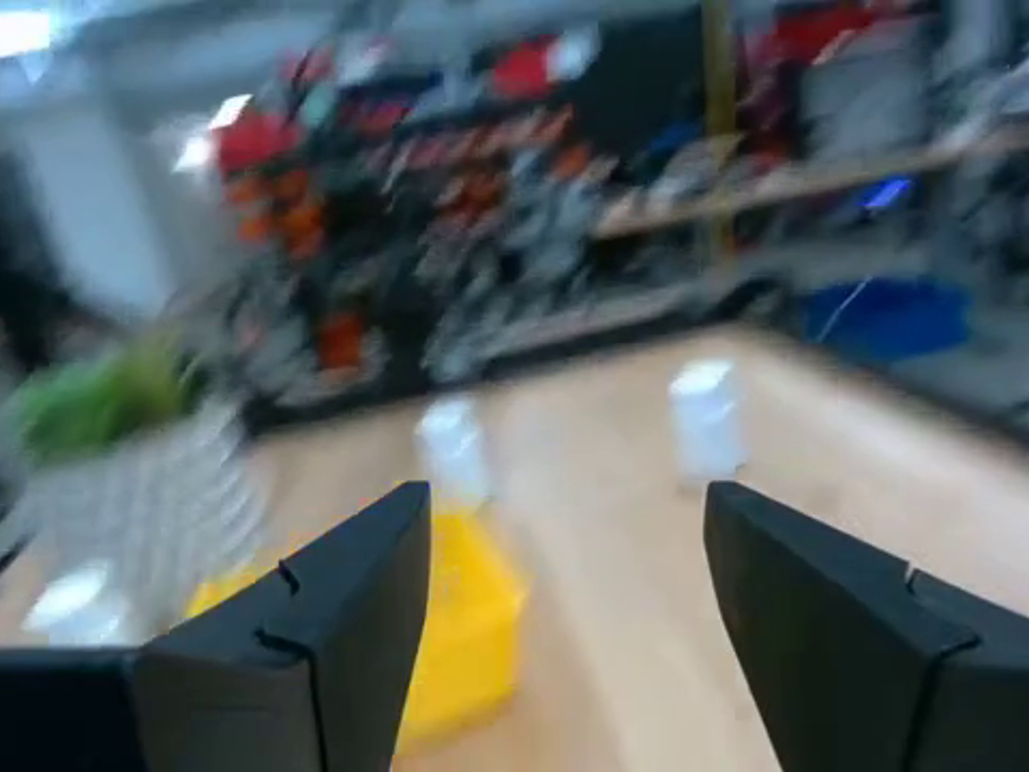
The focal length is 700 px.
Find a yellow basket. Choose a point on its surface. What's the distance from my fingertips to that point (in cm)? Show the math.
Where the fingertips would meet: pixel (565, 508), depth ≈ 10.9 cm
Yellow basket: pixel (464, 683), depth ≈ 30.4 cm
Forward = object depth - fingertip depth = 30.4 - 10.9 = 19.5 cm
Right of the fingertips ≈ -2.6 cm
Down from the fingertips ≈ 11.0 cm
Distance = √(forward² + right² + down²) = √(19.5² + (-2.6)² + 11.0²) = 22.5 cm
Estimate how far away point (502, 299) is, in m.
2.408
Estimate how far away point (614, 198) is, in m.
2.750
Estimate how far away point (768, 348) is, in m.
0.694
